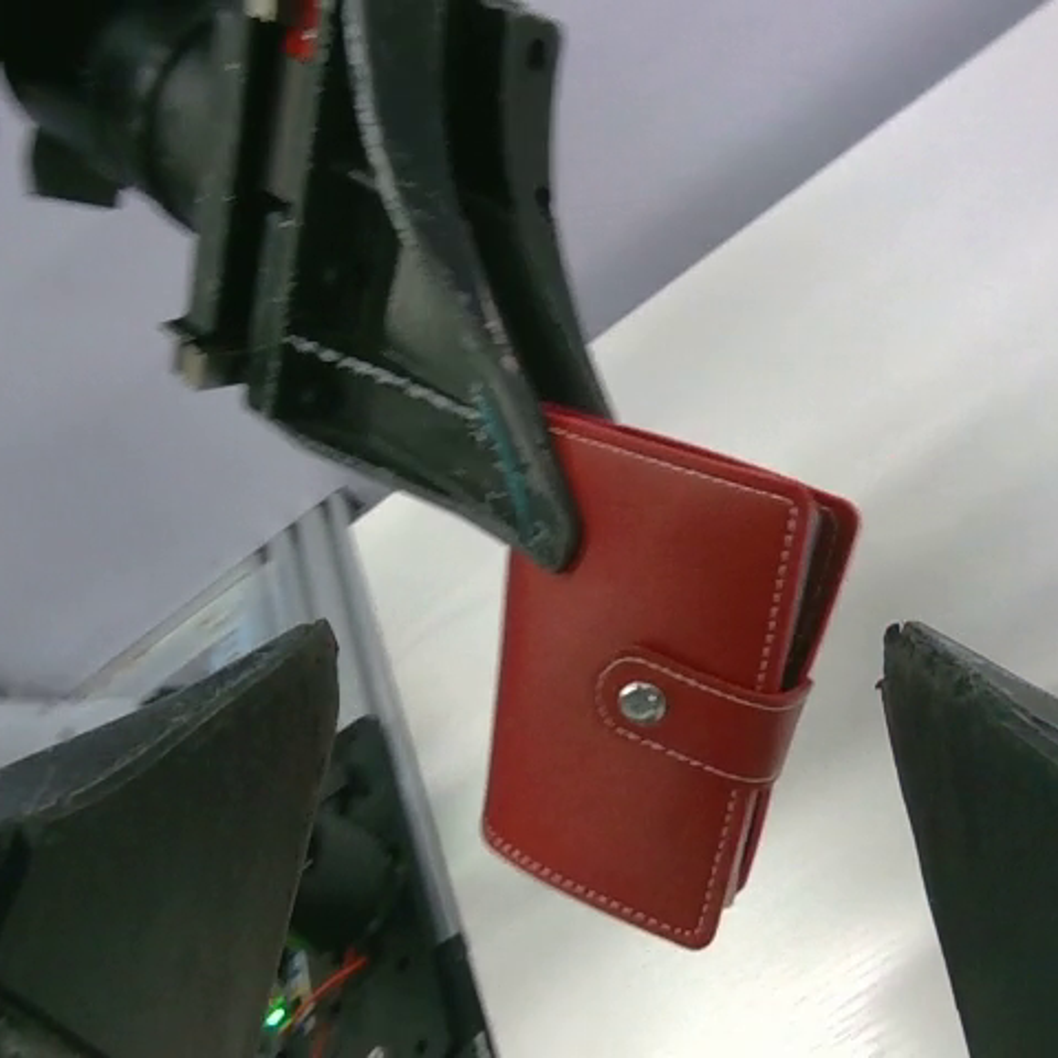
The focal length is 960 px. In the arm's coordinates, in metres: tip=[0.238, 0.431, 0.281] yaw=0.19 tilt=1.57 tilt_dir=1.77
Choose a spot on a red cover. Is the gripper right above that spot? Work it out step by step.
Red cover: pixel (664, 638)
Where the gripper would land: (742, 779)
Gap right in the picture ≈ -0.008 m
Gap up in the picture ≈ 0.024 m
Picture right, in the arm's axes = (cos(yaw), sin(yaw)) = (cos(0.19), sin(0.19)) = (0.982, 0.189)
Picture up, in the arm's axes = (-sin(yaw), cos(yaw)) = (-0.189, 0.982)
Move = gap right × picture right + gap up × picture up = -0.008 × (0.982, 0.189) + 0.024 × (-0.189, 0.982) = (-0.012, 0.022) m
Target = tip + move = (0.238, 0.431) + (-0.012, 0.022) = (0.226, 0.453) m
Length of the move = √((-0.012)² + 0.022²) = 0.025 m
Lined up (within 0.02 m)? 0.025 ≥ 0.02, so no
